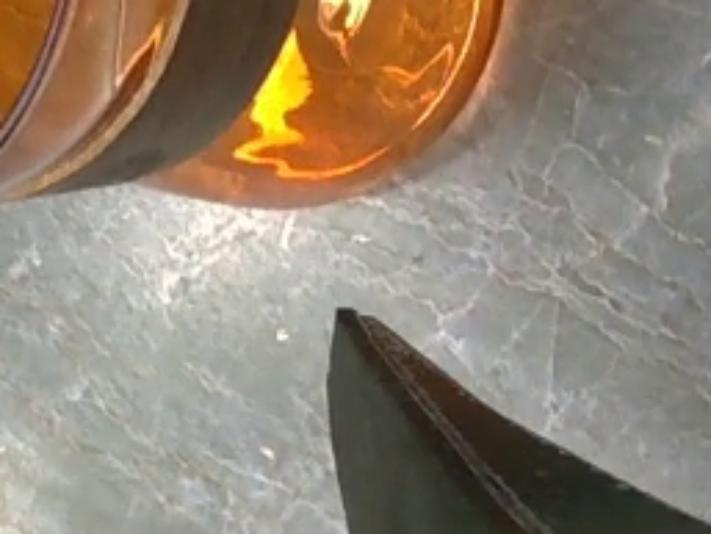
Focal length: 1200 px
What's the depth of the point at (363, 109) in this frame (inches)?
Around 7.8 in.
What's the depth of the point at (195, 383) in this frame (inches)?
Around 10.4 in.
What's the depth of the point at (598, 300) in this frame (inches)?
Around 9.1 in.
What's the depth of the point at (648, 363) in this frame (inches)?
Around 9.0 in.
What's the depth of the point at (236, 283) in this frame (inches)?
Around 10.1 in.
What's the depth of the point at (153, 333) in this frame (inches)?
Around 10.5 in.
